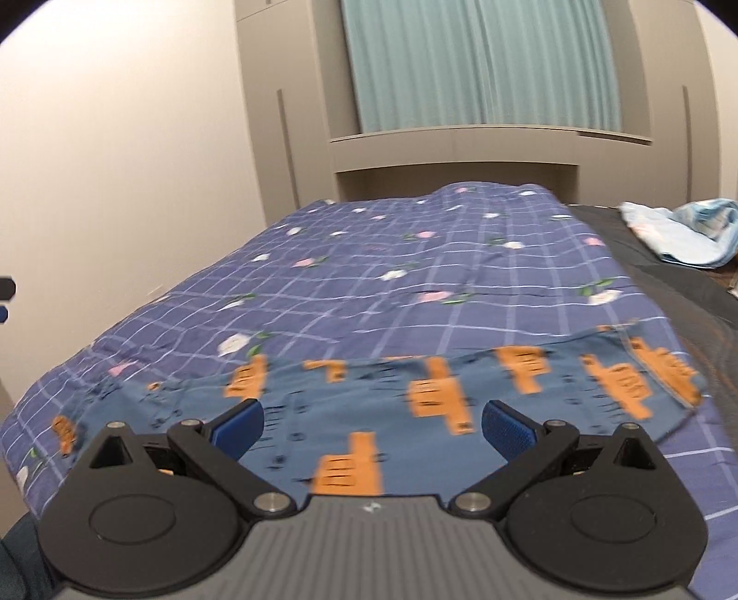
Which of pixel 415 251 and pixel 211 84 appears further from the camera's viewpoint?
pixel 211 84

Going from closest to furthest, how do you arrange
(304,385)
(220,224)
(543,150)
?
(304,385) → (543,150) → (220,224)

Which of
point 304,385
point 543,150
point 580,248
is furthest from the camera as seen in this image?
point 543,150

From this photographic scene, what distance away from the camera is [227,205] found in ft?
5.904

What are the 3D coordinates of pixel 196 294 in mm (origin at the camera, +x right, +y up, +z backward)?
(-372, 54, -648)

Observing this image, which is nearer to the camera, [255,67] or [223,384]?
[223,384]

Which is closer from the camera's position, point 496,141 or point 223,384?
point 223,384

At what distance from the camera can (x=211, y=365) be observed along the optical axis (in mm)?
402

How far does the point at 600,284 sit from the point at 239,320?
0.553m

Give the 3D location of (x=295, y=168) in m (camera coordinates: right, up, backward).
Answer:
(-0.479, 0.924, -1.903)

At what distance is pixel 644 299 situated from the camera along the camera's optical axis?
346 millimetres

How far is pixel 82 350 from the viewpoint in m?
0.503

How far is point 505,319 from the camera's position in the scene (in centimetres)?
38.8

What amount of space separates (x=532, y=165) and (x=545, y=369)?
1742 millimetres

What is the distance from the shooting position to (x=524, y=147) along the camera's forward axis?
1.484 metres

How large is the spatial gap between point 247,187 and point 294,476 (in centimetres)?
210.4

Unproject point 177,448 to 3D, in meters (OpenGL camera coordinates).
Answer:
(-0.047, -0.031, -0.068)

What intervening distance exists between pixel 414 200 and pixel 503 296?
3.168ft

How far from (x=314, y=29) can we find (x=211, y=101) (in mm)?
740

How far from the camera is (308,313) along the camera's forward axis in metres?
0.502

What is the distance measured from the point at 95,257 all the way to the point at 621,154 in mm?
2574

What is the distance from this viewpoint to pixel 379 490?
20.6cm

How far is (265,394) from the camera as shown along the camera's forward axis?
0.327m
